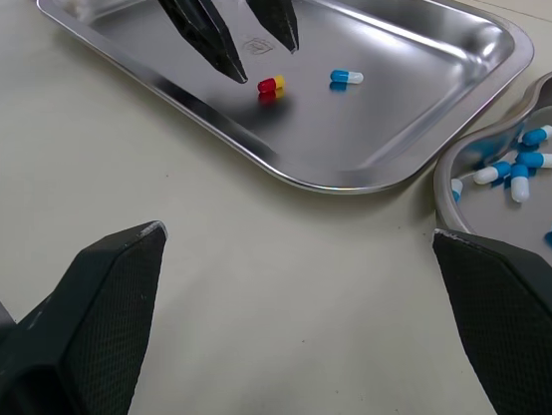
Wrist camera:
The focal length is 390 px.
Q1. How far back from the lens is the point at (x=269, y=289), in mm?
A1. 158

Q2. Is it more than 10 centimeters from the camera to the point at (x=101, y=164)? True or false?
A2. true

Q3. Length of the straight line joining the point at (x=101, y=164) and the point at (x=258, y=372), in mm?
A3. 139

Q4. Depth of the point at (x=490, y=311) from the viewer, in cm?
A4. 7.8

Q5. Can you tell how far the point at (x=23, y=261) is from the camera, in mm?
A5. 170

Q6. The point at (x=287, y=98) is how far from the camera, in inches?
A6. 9.5

